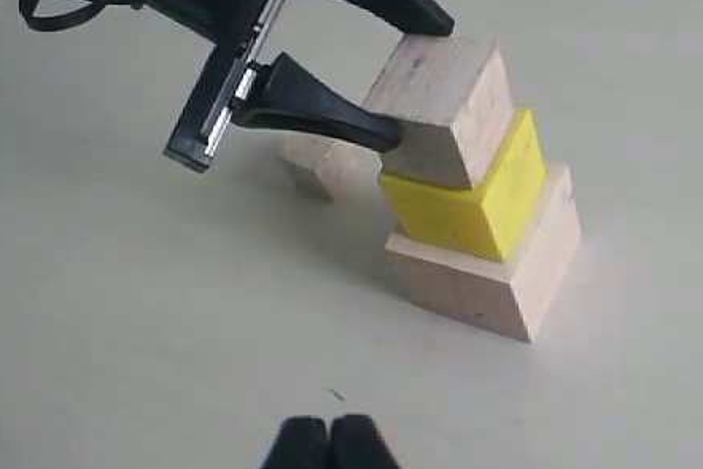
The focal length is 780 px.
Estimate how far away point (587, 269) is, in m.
0.489
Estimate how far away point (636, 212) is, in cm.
49.7
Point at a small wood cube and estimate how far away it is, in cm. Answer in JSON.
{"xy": [442, 88], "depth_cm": 35.2}
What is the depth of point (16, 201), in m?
0.727
